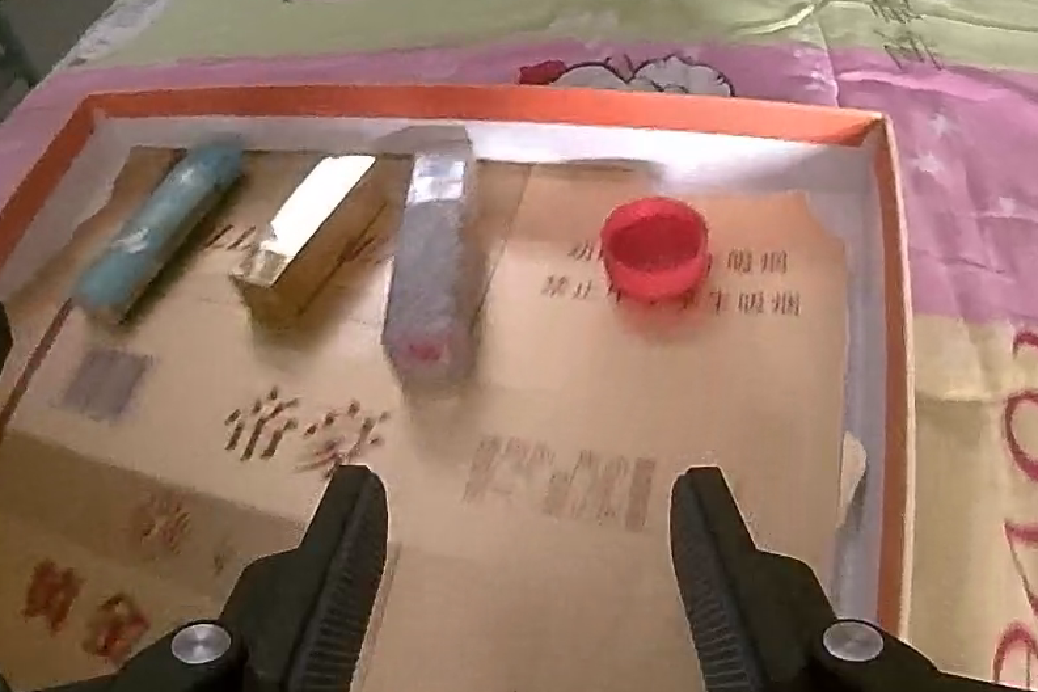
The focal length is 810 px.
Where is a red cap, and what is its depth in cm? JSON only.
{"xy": [658, 261], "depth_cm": 22.2}
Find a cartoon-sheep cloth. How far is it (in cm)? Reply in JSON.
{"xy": [1008, 115], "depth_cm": 25.8}
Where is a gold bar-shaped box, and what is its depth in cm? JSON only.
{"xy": [313, 236], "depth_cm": 23.5}
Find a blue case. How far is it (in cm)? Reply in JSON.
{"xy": [163, 232], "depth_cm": 25.6}
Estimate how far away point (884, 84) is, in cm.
27.5
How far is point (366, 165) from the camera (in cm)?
25.3
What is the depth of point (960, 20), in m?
0.297
